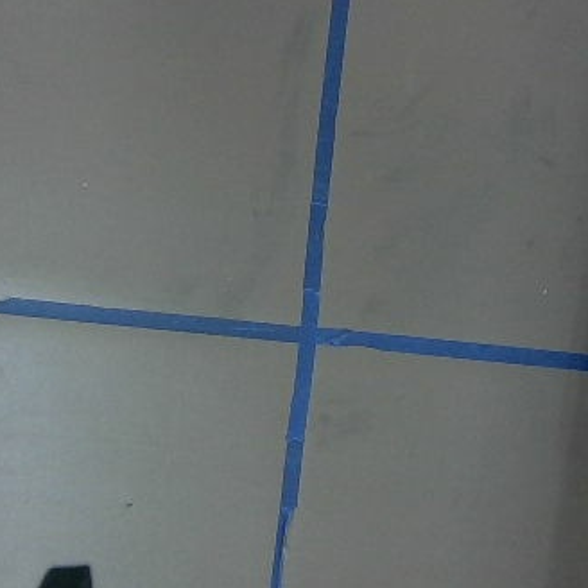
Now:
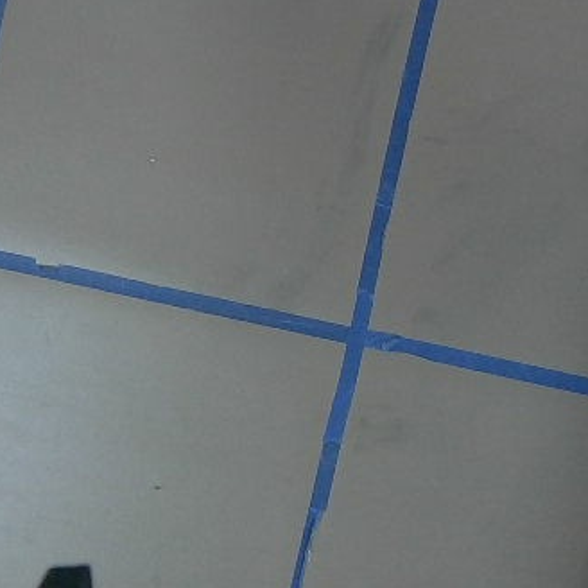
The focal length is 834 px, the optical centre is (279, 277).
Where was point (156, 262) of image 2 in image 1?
[102, 285]
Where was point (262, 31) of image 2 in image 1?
[179, 43]
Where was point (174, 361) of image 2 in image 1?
[131, 379]
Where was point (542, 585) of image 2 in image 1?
[513, 554]
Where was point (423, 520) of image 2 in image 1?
[392, 506]
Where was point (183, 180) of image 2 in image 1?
[118, 200]
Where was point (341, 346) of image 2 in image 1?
[293, 346]
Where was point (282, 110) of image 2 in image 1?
[208, 120]
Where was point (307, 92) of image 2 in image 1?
[231, 99]
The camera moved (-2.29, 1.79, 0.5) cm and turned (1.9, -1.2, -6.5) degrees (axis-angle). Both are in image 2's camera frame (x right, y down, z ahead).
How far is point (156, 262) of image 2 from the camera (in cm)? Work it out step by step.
Match in image 1: (102, 285)
Lens distortion: small
Corrected for the turn = (102, 285) rotated by (-1.9, 1.2, 6.5) degrees = (119, 293)
Parallax in x = 119 - 156 = -37 px
Pixels from centre = 119 - 279 = -160 px
Depth = (focal length * move right - pixels from centre * move ahead) / parallax = (834 * (-2.29) - (-160) * 0.5) / (-37) = (-1909.86 - (-80)) / (-37) = -1829.86 / (-37) = 49.5 cm
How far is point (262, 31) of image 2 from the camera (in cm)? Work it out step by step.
Match in image 1: (179, 43)
Lens distortion: small
Corrected for the turn = (179, 43) rotated by (-1.9, 1.2, 6.5) degrees = (223, 64)
Parallax in x = 223 - 262 = -39 px
Pixels from centre = 223 - 279 = -56 px
Depth = (focal length * move right - pixels from centre * move ahead) / parallax = (834 * (-2.29) - (-56) * 0.5) / (-39) = (-1909.86 - (-28)) / (-39) = -1881.86 / (-39) = 48.3 cm
